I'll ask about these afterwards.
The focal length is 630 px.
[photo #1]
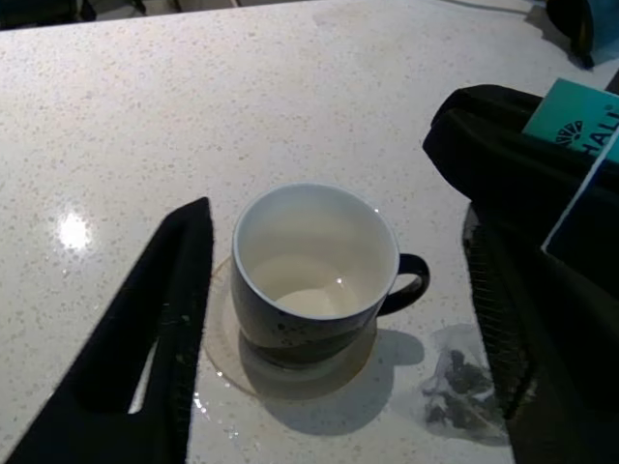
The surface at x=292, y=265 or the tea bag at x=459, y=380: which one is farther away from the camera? tea bag at x=459, y=380
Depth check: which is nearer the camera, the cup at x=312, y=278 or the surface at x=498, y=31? cup at x=312, y=278
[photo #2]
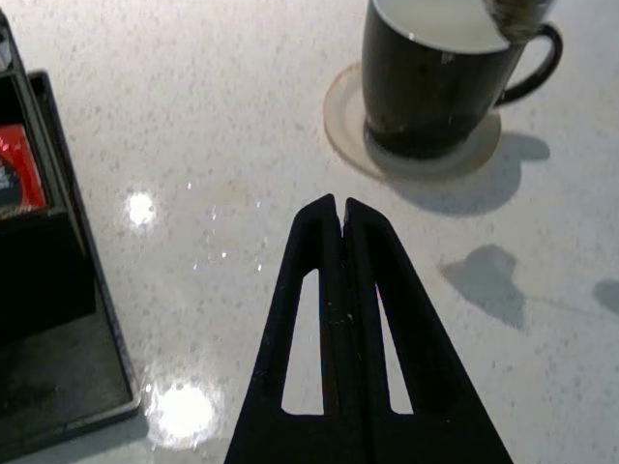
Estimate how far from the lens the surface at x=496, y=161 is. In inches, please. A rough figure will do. 17
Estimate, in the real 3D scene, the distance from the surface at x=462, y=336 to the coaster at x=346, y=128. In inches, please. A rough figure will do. 6
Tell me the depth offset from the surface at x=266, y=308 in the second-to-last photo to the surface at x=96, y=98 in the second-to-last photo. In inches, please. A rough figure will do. 7
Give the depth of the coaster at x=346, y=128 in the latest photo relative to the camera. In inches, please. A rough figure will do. 17
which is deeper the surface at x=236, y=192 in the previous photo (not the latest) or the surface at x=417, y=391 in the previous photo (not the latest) surface at x=236, y=192 in the previous photo (not the latest)
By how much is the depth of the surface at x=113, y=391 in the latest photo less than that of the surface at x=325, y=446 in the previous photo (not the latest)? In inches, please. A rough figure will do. 3
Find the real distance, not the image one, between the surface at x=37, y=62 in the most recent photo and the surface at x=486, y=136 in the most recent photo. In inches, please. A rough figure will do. 13
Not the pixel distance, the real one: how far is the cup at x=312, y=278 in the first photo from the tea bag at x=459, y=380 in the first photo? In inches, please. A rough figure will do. 5
